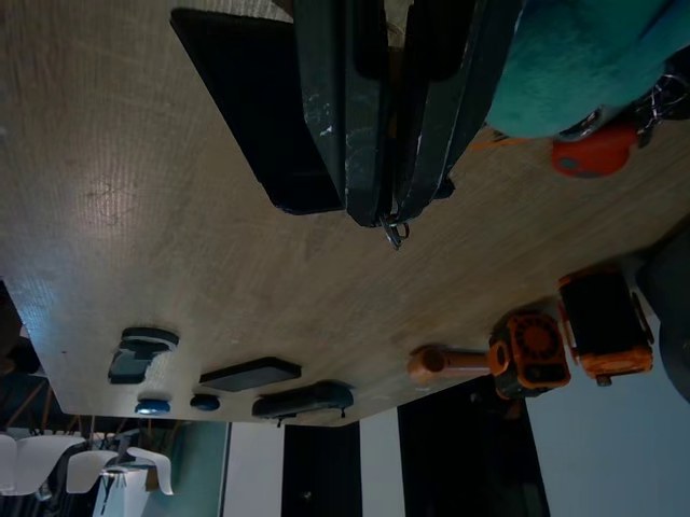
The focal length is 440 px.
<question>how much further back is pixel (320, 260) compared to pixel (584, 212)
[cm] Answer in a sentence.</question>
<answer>How much farther pixel (320, 260) is than pixel (584, 212) from the camera: 5.0cm.</answer>
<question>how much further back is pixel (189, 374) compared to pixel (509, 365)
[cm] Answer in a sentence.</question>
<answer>How much farther pixel (189, 374) is than pixel (509, 365) from the camera: 18.4cm.</answer>
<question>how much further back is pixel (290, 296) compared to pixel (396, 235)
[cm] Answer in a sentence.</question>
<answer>How much farther pixel (290, 296) is than pixel (396, 235) from the camera: 32.1cm.</answer>
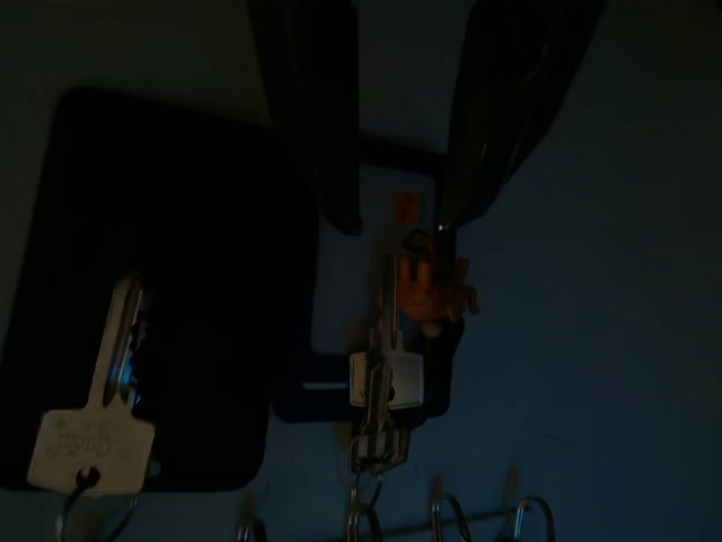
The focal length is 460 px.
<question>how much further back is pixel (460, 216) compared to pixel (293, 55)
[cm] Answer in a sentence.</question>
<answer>How much farther pixel (460, 216) is than pixel (293, 55) from the camera: 3.0cm.</answer>
